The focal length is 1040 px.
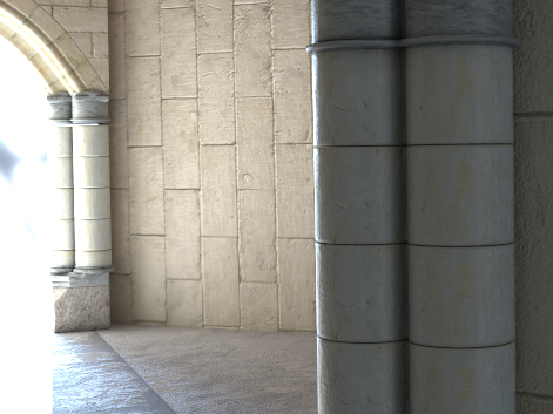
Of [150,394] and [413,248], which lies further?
[150,394]

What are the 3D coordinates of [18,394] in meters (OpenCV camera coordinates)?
(-1.38, 1.01, 5.80)

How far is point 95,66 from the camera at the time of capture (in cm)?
784

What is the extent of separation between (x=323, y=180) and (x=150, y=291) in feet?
18.8

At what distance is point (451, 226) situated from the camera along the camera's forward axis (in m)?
2.33

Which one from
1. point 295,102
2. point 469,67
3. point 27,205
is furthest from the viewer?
point 27,205

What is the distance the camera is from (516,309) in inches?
98.7

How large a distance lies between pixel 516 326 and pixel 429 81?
2.13 ft

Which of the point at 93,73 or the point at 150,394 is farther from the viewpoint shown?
the point at 93,73

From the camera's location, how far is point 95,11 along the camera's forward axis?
308 inches

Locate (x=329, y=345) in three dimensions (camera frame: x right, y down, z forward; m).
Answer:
(0.13, 0.33, 2.49)

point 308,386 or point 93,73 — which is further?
point 93,73

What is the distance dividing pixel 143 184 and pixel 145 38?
1108 mm

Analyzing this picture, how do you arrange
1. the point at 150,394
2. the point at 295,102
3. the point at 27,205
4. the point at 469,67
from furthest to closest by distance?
the point at 27,205
the point at 295,102
the point at 150,394
the point at 469,67

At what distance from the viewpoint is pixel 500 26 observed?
233cm

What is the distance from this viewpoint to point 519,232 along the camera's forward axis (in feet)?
8.17

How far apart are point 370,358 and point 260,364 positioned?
13.2 ft

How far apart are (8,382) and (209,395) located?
1266 millimetres

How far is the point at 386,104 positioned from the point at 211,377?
12.9ft

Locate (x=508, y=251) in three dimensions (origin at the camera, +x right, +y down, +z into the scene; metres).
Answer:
(0.54, 0.10, 2.38)

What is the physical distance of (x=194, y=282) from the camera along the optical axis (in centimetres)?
789

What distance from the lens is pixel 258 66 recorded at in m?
7.56

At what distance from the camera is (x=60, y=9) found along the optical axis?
7747 millimetres
